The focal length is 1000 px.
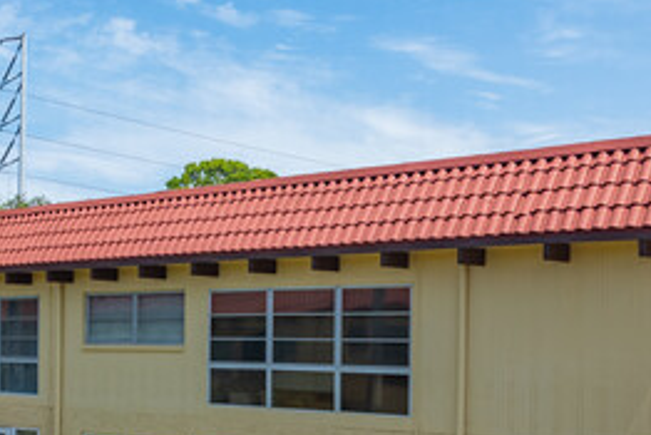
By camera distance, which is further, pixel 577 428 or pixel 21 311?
pixel 21 311

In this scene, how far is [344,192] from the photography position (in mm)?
16187

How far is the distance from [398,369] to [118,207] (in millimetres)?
6588

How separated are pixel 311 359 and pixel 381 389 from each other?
1.34 metres

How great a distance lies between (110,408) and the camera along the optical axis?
59.5ft

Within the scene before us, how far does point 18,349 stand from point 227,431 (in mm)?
5639

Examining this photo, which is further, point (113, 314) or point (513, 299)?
point (113, 314)

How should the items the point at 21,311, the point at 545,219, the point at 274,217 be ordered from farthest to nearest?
the point at 21,311 → the point at 274,217 → the point at 545,219

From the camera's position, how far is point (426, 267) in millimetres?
15153

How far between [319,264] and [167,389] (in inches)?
152

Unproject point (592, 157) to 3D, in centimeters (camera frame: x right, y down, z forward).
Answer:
(351, -75, 1419)

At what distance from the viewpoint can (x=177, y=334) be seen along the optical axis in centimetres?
1758

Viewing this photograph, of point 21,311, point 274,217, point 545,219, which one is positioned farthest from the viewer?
point 21,311

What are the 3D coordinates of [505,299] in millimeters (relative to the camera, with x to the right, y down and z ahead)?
(2480, 1169, 14430)

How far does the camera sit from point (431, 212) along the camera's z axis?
1484cm

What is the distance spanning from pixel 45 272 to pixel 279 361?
532 centimetres

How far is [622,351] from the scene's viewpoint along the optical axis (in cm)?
1342

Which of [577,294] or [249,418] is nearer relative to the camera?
[577,294]

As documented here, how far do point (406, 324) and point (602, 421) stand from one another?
3.18 meters

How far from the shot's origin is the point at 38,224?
774 inches

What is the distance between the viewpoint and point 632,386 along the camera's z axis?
1329cm

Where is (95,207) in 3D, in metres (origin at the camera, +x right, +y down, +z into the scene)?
(-4.43, -0.21, 19.09)

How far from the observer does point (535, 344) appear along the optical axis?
555 inches
